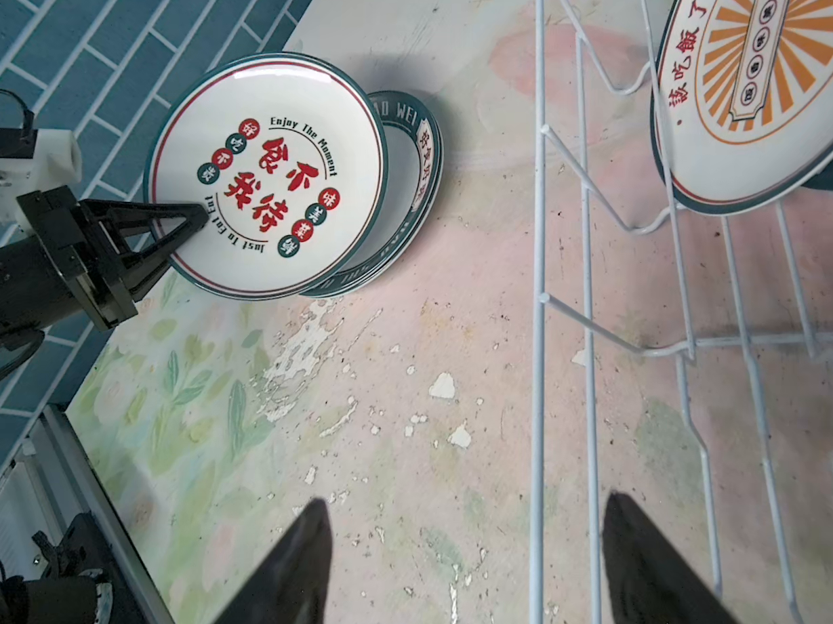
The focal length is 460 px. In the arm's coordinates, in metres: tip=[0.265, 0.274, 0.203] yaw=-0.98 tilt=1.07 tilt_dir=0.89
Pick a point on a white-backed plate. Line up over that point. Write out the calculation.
White-backed plate: at (271, 144)
Spot straight below the gripper: (632, 532)
Error right in the image ≈ -0.218 m
Error up in the image ≈ 0.264 m
Image right, in the arm's axes = (cos(yaw), sin(yaw)) = (cos(-0.98), sin(-0.98)) = (0.557, -0.830)
Image up, in the arm's axes = (-sin(yaw), cos(yaw)) = (0.830, 0.557)
Move = error right * image right + error up * image up = -0.218 * (0.557, -0.830) + 0.264 * (0.830, 0.557) = (0.098, 0.328) m
Goal = tip + move = (0.265, 0.274) + (0.098, 0.328) = (0.363, 0.602) m
Length of the move = sqrt(0.098^2 + 0.328^2) = 0.342 m
Lined up before moving (within 0.02 m)? 0.342 >= 0.02, so no
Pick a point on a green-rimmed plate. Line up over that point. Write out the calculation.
Green-rimmed plate: at (416, 150)
Spot straight below the gripper: (632, 532)
Error right in the image ≈ -0.130 m
Error up in the image ≈ 0.284 m
Image right, in the arm's axes = (cos(yaw), sin(yaw)) = (cos(-0.98), sin(-0.98)) = (0.557, -0.830)
Image up, in the arm's axes = (-sin(yaw), cos(yaw)) = (0.830, 0.557)
Move = error right * image right + error up * image up = -0.130 * (0.557, -0.830) + 0.284 * (0.830, 0.557) = (0.163, 0.266) m
Goal = tip + move = (0.265, 0.274) + (0.163, 0.266) = (0.428, 0.540) m
Length of the move = sqrt(0.163^2 + 0.266^2) = 0.312 m
Lined up before moving (within 0.02 m)? 0.312 >= 0.02, so no
